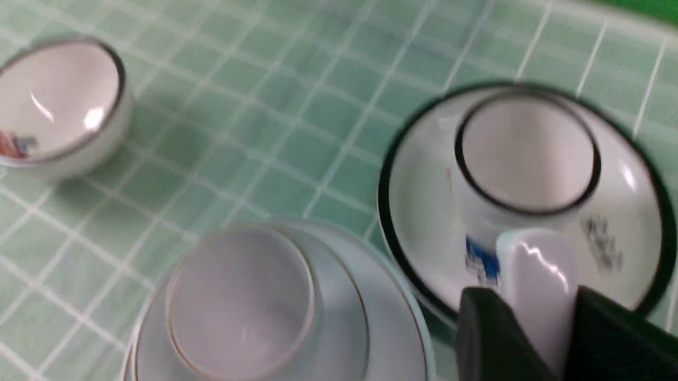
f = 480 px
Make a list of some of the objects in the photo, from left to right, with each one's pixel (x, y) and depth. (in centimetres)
1. white bowl: [66, 103], 37.7 cm
2. white plate: [401, 347], 28.2 cm
3. white cup: [524, 159], 26.9 cm
4. white plate: [623, 239], 31.5 cm

